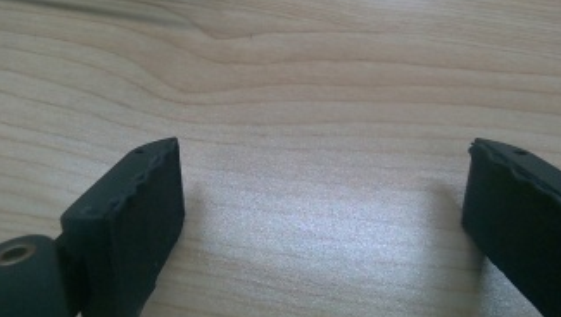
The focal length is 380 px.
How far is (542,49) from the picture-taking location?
0.133m

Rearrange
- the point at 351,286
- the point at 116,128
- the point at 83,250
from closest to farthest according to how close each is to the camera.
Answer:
the point at 83,250, the point at 351,286, the point at 116,128

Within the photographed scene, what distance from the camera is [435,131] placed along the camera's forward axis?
0.393 ft

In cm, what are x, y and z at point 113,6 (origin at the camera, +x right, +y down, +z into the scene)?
(-6.6, -6.0, 14.6)

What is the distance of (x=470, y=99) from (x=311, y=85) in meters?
0.054

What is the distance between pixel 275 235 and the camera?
10.7 cm

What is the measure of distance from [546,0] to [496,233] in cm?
11.8

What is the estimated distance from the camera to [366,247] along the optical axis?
0.346 feet

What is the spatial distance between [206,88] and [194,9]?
3.9 centimetres

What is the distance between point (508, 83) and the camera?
0.127m

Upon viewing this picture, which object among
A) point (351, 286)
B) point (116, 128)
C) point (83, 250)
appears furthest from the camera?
point (116, 128)

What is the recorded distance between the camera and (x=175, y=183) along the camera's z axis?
0.088m

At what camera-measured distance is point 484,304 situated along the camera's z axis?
0.099 metres

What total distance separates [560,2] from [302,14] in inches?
4.04

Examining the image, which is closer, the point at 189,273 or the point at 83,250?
the point at 83,250

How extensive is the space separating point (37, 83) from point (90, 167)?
0.137 feet

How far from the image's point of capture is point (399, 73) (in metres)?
0.130

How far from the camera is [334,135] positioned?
12.0 centimetres

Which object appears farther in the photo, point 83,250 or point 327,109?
point 327,109

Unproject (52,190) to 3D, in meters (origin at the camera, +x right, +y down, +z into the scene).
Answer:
(-0.067, 0.009, 0.113)

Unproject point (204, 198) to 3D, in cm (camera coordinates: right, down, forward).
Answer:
(-2.2, 1.2, 11.2)

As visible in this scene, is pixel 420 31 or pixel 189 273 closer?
pixel 189 273

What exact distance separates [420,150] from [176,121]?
0.079 meters
